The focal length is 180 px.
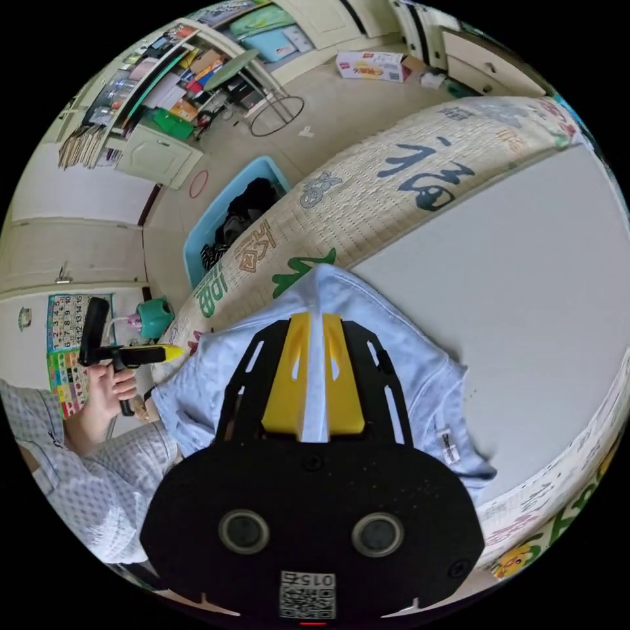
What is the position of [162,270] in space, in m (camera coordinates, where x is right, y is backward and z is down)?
(-1.730, -1.603, -0.550)

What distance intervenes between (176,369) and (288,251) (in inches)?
18.93

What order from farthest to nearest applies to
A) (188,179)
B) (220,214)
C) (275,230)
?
(188,179), (220,214), (275,230)

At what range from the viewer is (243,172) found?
584 millimetres

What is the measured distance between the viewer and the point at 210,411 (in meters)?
0.349

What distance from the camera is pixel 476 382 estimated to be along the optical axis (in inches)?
6.32

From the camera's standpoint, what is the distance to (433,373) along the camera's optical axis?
0.592ft

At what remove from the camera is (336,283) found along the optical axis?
0.699 feet

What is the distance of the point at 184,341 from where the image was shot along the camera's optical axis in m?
0.415

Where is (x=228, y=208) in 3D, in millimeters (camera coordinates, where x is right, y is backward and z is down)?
(-405, -706, -513)

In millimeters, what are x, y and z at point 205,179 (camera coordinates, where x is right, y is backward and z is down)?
(-1011, -1213, -1280)

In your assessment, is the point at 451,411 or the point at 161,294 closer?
the point at 451,411

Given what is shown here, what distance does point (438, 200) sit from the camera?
0.178 meters

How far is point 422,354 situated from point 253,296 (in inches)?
10.65

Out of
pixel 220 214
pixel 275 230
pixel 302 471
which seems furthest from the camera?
pixel 220 214

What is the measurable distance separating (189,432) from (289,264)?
51.3cm

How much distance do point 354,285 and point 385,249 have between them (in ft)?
0.188

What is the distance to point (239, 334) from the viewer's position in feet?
0.903

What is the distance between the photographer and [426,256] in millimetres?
182

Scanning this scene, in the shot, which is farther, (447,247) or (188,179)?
(188,179)

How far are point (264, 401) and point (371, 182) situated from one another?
0.980 feet

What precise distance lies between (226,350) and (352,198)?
0.313 metres

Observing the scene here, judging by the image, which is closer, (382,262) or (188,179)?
(382,262)
